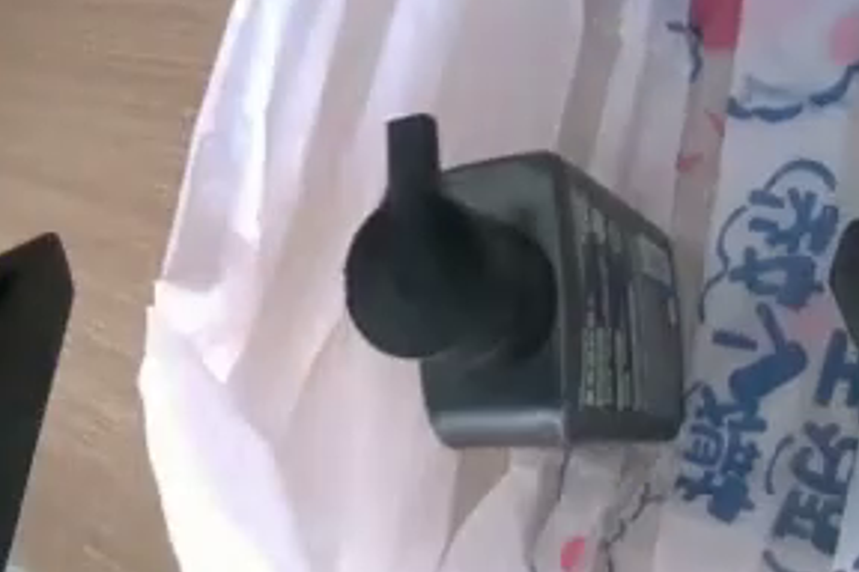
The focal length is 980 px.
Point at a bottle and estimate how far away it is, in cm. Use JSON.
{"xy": [505, 266], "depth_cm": 19.0}
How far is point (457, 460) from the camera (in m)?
0.303
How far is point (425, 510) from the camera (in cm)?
30.2
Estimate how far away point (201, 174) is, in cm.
28.6
